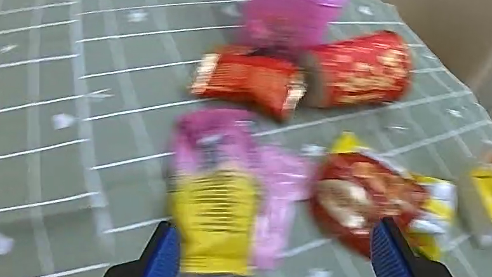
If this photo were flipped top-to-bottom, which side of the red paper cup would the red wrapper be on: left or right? left
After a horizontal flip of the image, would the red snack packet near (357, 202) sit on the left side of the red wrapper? yes
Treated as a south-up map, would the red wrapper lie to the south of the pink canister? no
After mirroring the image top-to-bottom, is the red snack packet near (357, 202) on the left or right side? right
